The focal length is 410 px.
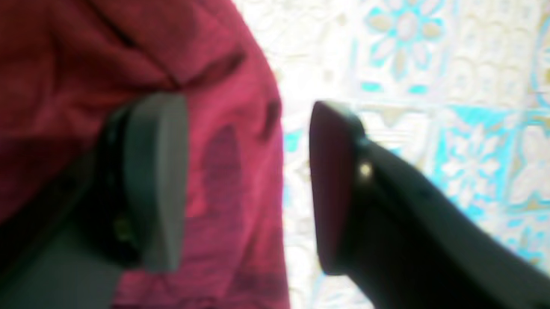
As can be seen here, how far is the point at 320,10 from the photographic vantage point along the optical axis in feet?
0.720

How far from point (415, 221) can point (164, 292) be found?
13.2 centimetres

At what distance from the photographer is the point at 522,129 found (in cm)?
33.4

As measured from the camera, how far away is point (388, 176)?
8.2cm

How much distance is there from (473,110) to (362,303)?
154 millimetres

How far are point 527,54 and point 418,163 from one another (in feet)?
0.418

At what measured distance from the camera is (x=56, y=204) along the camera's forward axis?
72mm

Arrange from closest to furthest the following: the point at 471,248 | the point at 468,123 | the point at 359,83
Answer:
the point at 471,248, the point at 359,83, the point at 468,123

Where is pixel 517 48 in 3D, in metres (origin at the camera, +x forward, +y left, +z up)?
(0.312, -0.174, 0.077)

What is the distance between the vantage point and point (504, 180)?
0.333 metres

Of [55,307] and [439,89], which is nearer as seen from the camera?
[55,307]

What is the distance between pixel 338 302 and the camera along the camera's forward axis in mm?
267

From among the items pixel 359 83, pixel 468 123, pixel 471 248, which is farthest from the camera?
pixel 468 123

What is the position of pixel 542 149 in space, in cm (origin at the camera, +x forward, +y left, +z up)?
(35.3, -21.7, 0.4)

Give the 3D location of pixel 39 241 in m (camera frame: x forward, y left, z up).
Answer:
(0.062, 0.038, -0.014)

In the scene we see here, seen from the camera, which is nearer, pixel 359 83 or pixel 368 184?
pixel 368 184

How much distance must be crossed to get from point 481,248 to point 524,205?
1.104 ft

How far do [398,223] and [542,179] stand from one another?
0.350 m

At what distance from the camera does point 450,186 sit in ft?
0.989

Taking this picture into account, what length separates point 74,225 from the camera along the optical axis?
0.071 metres

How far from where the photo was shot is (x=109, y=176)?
0.082 meters

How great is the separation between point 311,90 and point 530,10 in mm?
199
